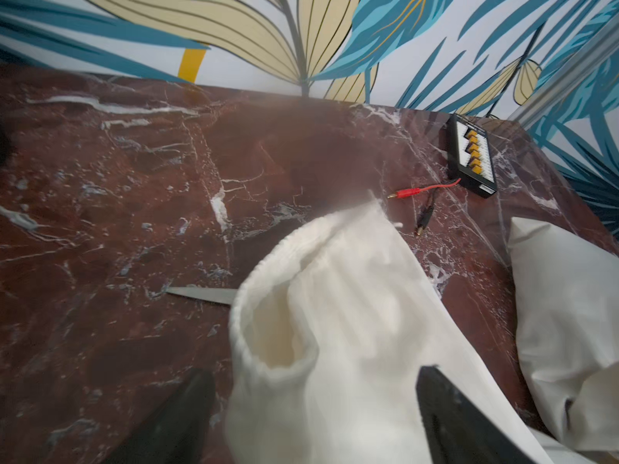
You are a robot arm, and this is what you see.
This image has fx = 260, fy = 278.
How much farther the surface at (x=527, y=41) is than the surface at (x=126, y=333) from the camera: 258mm.
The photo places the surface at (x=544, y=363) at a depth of 239mm.
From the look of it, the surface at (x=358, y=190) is 301mm from the camera.
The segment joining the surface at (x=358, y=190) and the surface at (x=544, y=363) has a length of 237mm.
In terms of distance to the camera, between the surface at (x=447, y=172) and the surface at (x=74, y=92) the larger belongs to the surface at (x=447, y=172).
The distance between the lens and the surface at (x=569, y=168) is 543mm.
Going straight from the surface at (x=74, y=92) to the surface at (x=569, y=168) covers 827mm.
